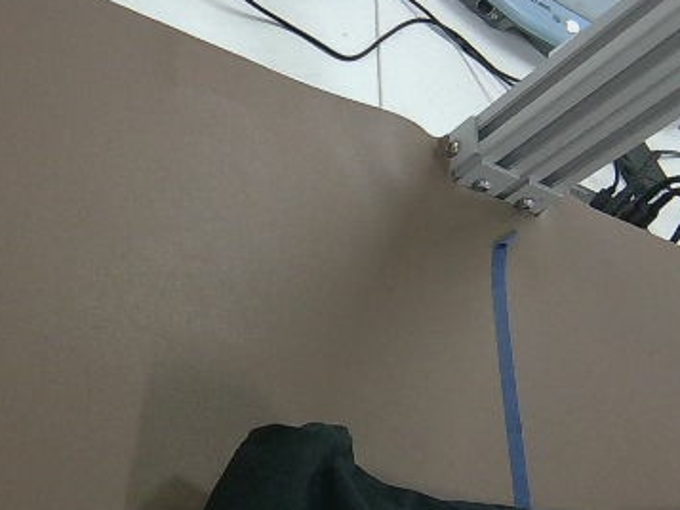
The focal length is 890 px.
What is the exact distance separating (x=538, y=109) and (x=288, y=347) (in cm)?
17.6

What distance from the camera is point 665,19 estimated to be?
0.397m

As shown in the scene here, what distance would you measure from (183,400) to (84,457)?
1.88 inches

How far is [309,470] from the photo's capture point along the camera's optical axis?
0.324m

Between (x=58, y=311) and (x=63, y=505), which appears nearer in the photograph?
(x=63, y=505)

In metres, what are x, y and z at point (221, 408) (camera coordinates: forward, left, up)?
(0.353, 0.047, -0.062)

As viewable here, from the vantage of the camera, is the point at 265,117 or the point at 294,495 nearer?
the point at 294,495

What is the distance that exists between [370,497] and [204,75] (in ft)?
0.693

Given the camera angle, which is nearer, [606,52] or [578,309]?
[606,52]

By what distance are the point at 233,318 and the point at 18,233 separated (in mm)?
96

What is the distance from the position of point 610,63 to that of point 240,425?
23.4 cm

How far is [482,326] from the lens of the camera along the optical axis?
1.515ft

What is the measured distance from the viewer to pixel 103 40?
0.399 meters

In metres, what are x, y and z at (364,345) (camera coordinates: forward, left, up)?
(0.411, -0.011, -0.042)

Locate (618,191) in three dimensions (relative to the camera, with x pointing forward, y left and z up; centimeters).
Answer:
(76.3, -22.9, 5.3)

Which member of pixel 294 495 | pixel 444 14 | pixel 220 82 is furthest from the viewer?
pixel 444 14

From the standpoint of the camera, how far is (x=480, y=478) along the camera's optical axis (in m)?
0.417

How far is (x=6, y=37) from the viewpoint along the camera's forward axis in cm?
36.9

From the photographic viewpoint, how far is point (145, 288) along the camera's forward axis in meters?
0.355

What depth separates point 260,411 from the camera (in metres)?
0.363

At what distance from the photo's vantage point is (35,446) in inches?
11.85

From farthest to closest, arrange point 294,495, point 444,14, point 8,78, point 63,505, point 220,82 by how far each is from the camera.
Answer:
point 444,14 > point 220,82 > point 8,78 > point 294,495 > point 63,505

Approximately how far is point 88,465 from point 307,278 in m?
0.139
